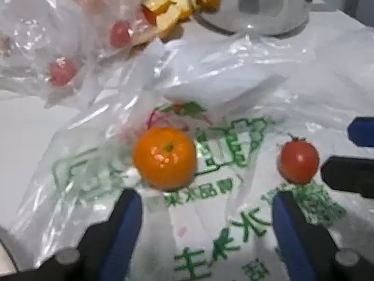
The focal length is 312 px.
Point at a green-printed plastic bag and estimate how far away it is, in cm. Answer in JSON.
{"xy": [206, 265], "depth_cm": 16.4}
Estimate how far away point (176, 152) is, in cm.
18.5
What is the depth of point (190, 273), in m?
0.160
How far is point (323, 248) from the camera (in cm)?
7.7
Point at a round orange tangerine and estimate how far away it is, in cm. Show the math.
Location: (164, 156)
Edge pixels: (133, 147), (196, 168)
Apparent span = √((196 - 133)² + (168 - 147)²) = 66 px
True span ≈ 4.1 cm
Depth = focal length × true span / apparent span = 312 × 4.1 / 66 = 19.4 cm
